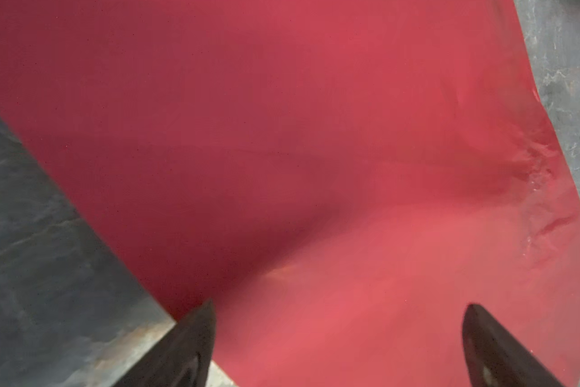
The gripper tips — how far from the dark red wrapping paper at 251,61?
0.096 metres.
